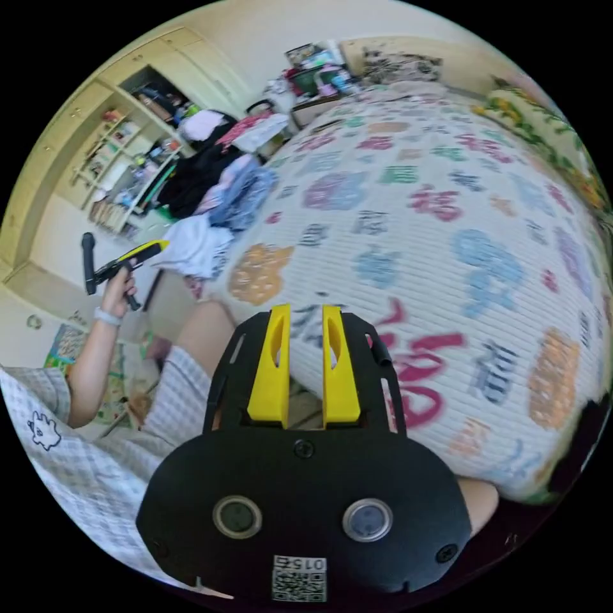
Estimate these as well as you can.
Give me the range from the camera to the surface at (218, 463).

about 38 mm

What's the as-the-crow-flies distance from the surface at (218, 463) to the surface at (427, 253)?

about 320 mm

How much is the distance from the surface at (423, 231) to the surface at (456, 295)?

about 122 mm

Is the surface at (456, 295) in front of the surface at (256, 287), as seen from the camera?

yes

